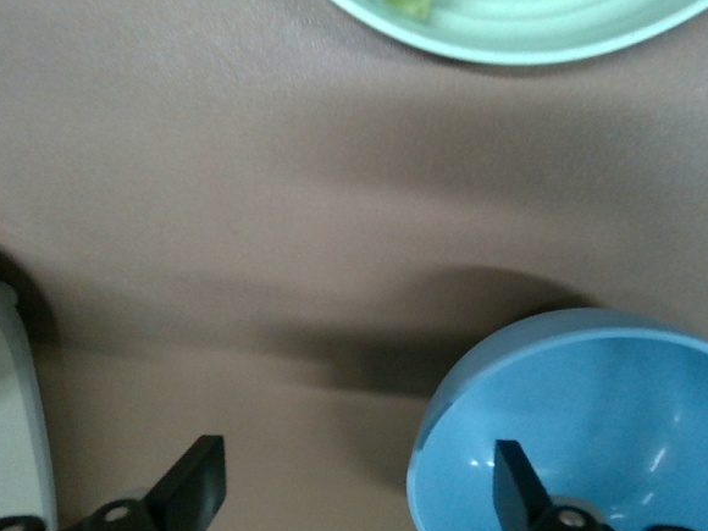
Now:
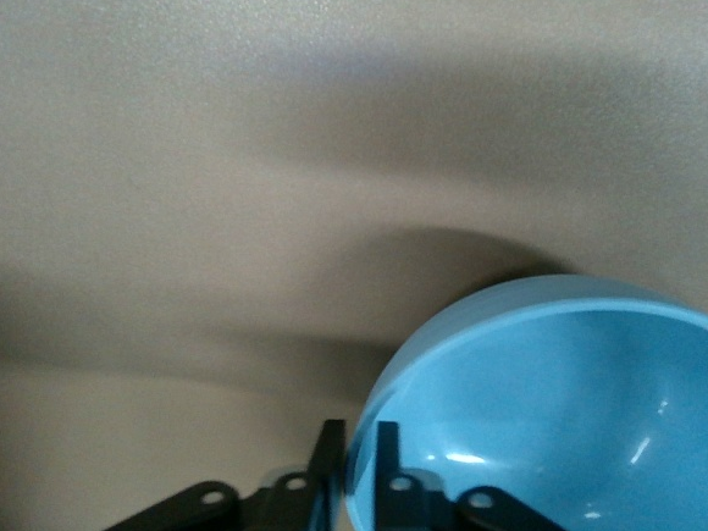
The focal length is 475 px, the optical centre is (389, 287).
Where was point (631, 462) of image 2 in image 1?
[650, 470]
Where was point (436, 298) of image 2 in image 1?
[479, 325]
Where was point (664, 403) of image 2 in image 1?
[677, 419]
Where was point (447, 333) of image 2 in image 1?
[496, 354]
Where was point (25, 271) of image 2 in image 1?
[135, 298]
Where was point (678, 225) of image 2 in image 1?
[686, 265]
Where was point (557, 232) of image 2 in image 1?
[583, 270]
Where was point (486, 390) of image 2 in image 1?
[520, 405]
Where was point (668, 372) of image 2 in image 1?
[680, 392]
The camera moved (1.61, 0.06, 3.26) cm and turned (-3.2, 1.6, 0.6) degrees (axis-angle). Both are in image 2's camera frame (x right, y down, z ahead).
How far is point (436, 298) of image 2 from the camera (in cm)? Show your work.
Same point in image 1: (479, 325)
Lens distortion: small
With the camera's turn undone = (479, 325) rotated by (3.2, -1.6, -0.6) degrees = (465, 297)
Shift in x = 465 - 436 = 29 px
Pixels from centre = 465 - 389 = 76 px
Depth = (focal length · move right - pixels from centre · move ahead) / shift = (475 · 1.61 - 76 · 3.26) / 29 = (764.75 - 247.76) / 29 = 516.99 / 29 = 17.8 cm
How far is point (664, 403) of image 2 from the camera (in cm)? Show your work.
Same point in image 1: (677, 419)
Lens distortion: small
With the camera's turn undone = (677, 419) rotated by (3.2, -1.6, -0.6) degrees = (657, 386)
Shift in y = 386 - 403 = -17 px
Pixels from centre = 386 - 287 = 99 px
Depth = (focal length · move down - pixels from centre · move ahead) / shift = (475 · 0.06 - 99 · 3.26) / (-17) = (28.5 - 322.74) / (-17) = -294.24 / (-17) = 17.3 cm
